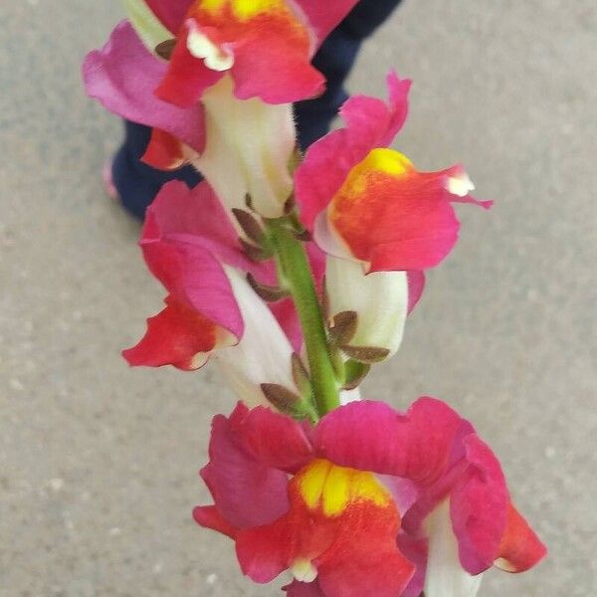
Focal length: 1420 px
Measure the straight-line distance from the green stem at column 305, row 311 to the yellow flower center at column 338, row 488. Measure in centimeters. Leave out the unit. 3.7
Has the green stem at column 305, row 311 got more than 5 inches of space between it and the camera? yes
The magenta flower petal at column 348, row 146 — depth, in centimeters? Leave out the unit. 25.6
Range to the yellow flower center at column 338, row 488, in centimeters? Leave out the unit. 27.4
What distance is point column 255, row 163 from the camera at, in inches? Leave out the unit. 10.8
